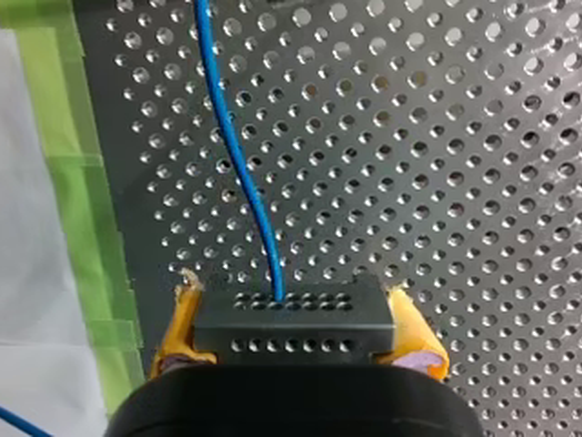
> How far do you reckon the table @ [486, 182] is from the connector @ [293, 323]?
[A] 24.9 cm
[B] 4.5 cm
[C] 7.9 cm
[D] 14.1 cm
[A] 24.9 cm
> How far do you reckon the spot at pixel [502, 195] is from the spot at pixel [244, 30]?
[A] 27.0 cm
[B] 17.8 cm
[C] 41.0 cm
[B] 17.8 cm
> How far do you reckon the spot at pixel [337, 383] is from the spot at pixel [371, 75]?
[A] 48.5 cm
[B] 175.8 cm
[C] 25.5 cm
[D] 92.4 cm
[C] 25.5 cm
